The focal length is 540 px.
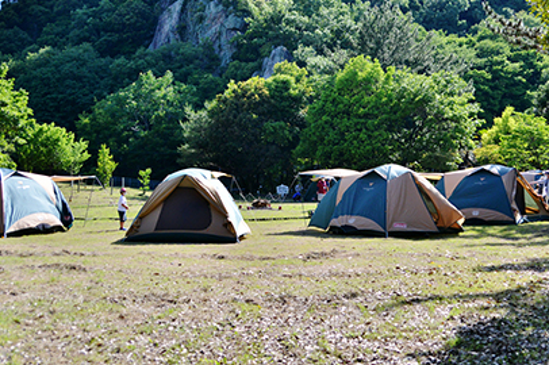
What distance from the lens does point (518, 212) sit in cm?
1885

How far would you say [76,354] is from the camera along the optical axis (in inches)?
239

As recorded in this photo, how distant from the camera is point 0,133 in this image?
38292 mm

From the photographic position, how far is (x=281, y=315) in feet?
24.2

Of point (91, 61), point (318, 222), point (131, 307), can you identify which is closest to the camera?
point (131, 307)

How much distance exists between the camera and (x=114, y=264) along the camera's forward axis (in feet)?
39.1

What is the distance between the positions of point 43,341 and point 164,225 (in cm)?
983

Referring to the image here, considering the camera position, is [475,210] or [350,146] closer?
[475,210]

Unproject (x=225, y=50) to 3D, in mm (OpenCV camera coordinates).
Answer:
(-7154, -19424, 80053)

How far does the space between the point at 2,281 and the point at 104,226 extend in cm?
1170

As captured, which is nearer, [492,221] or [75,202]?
[492,221]

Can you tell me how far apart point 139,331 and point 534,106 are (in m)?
55.0

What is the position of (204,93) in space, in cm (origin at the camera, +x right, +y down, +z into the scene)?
(-900, -1166, 7197)

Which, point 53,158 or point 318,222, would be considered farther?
point 53,158

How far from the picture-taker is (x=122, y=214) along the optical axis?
1976 cm

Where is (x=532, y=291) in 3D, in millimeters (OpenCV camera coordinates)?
(4015, 1705, 8158)

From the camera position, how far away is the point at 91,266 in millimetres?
11567

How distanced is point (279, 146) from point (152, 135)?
20.6m

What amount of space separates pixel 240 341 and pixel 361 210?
10.4 meters

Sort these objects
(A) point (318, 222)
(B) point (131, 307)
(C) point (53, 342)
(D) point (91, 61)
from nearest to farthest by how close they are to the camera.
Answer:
1. (C) point (53, 342)
2. (B) point (131, 307)
3. (A) point (318, 222)
4. (D) point (91, 61)

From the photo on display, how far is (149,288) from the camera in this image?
9255 millimetres

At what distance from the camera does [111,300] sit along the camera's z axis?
8439mm

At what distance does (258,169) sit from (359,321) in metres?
41.1
